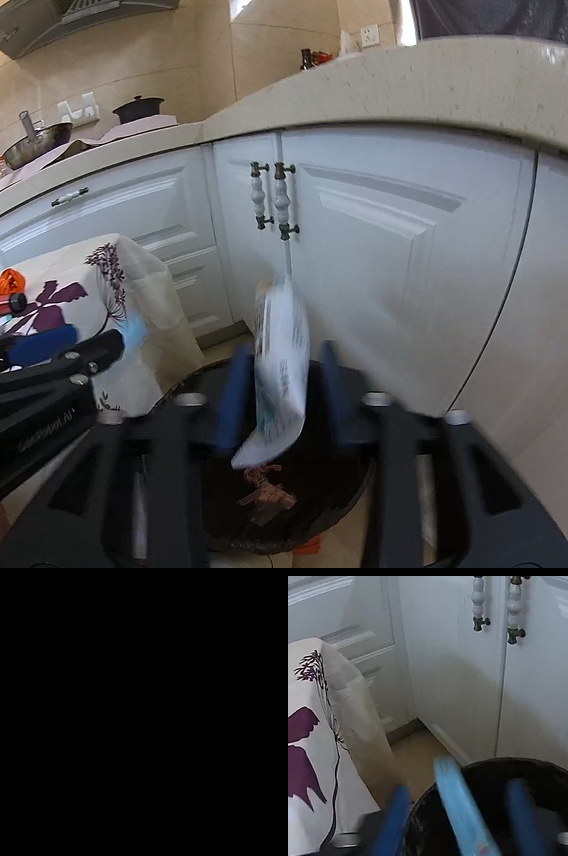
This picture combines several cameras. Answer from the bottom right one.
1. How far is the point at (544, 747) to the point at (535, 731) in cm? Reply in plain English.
3.3 centimeters or so.
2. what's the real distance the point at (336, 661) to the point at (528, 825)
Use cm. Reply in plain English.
The distance is about 37.7 centimeters.
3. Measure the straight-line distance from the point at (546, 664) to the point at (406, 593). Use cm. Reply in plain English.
My estimate is 44.8 centimeters.
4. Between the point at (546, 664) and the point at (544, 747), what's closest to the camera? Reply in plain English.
The point at (546, 664) sits closer.
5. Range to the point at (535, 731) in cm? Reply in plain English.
I'd say 43.8 centimeters.
